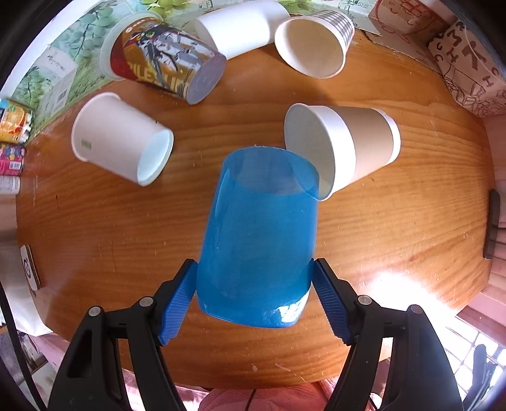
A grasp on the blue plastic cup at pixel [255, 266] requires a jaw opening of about 0.064 meters.
